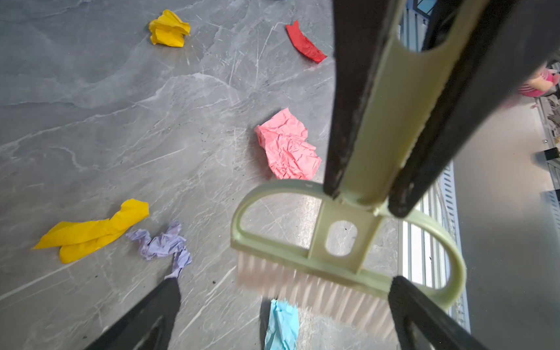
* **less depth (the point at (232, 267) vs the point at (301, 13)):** the point at (232, 267)
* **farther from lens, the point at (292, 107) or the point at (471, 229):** the point at (471, 229)
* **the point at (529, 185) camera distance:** 52 cm
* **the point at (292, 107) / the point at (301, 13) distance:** 21 cm
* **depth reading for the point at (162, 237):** 23 cm
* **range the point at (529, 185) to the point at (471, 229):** 28 cm
